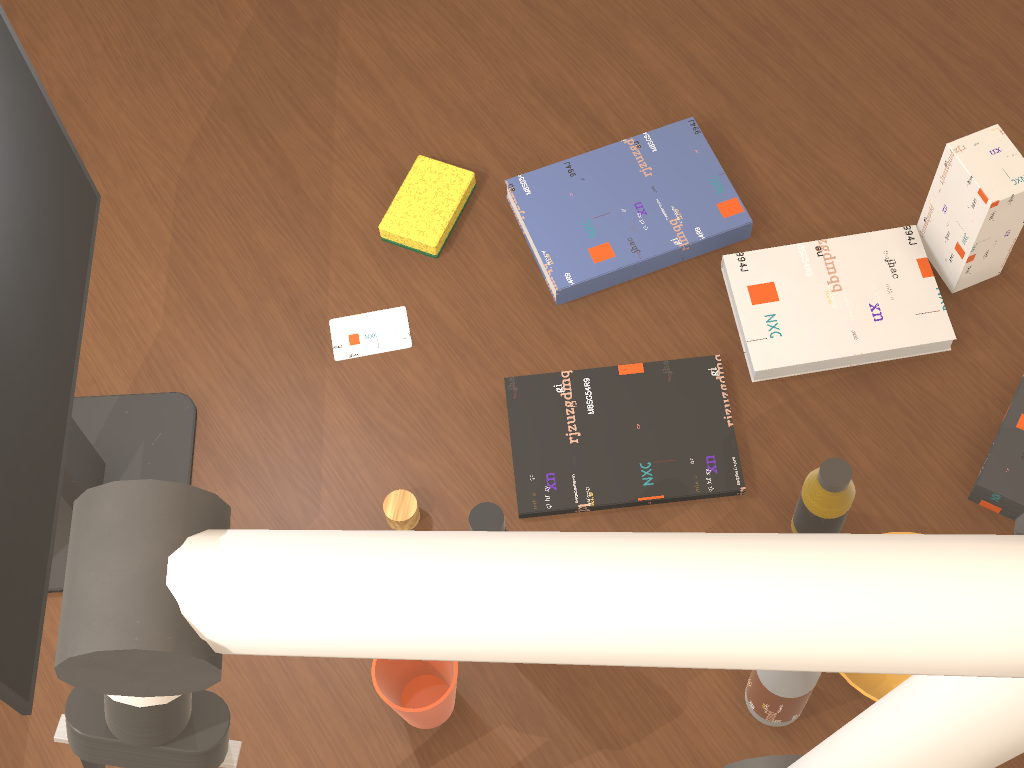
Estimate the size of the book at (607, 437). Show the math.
Real span ~ 23.0 cm
Endpoints: (511, 448), (732, 424)
Apparent span = sqrt((732 - 511)**2 + (448 - 424)**2) = 222 px
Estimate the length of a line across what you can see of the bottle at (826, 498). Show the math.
Real span ~ 4.8 cm
Endpoints: (801, 490), (850, 506)
Apparent span = sqrt((850 - 801)**2 + (506 - 490)**2) = 52 px
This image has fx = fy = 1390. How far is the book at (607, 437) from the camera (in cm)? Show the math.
Distance = focal length * real span / apparent span = 1390 * 23.0 / 222 = 144.0 cm
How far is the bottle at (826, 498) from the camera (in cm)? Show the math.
Distance = focal length * real span / apparent span = 1390 * 4.8 / 52 = 128.3 cm
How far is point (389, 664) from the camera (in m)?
1.279
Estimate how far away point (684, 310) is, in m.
1.522
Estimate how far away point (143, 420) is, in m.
1.479
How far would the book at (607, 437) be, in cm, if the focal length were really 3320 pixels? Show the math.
Distance = focal length * real span / apparent span = 3320 * 23.0 / 222 = 344.0 cm
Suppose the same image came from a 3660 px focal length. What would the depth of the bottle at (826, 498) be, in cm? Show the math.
Distance = focal length * real span / apparent span = 3660 * 4.8 / 52 = 337.8 cm
